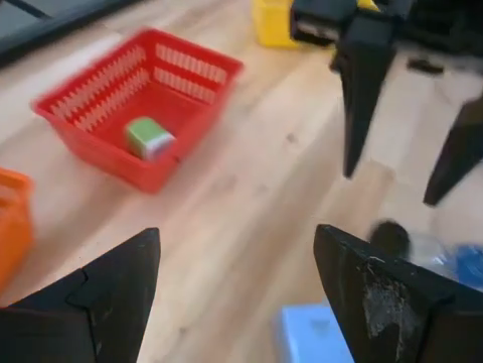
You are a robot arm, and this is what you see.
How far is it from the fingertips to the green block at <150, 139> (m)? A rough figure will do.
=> 0.18 meters.
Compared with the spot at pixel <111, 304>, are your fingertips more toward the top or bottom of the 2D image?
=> Top.
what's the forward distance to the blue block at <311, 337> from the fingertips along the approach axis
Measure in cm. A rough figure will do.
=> 5 centimeters.
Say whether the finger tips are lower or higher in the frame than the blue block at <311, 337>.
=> Higher.
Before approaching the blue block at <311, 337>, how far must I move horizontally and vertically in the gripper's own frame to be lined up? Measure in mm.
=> Right 49 millimeters, down 95 millimeters.
